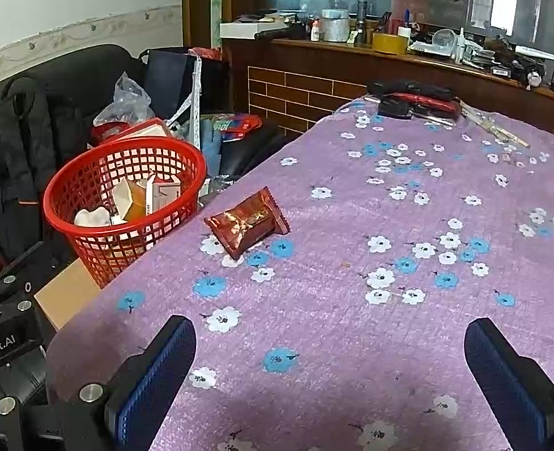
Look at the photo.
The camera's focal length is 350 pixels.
[request] Say whether the point at (470, 147) sits closer to the lens than the point at (473, 259) does. Reply YES or NO.
[reply] NO
[request] How far does the camera sit from the desk at (450, 284)? Reply in plain English.
[reply] 11.1 inches from the camera.
[request] I'm trying to figure out how much farther back the point at (351, 147) is than the point at (393, 323). Any idea? Reply in plain English.
[reply] Depth difference is 10.1 inches.
[request] Let me know the depth of the point at (342, 324). Reply in plain English.
[reply] 10.1 inches.
[request] Is the point at (534, 297) at a shallower depth than the point at (93, 274)? Reply YES or NO.
[reply] YES
[request] Tell me how far it is between the desk at (450, 284) and the point at (393, 323). Reply in plain English.
[reply] Estimated: 2.9 inches.
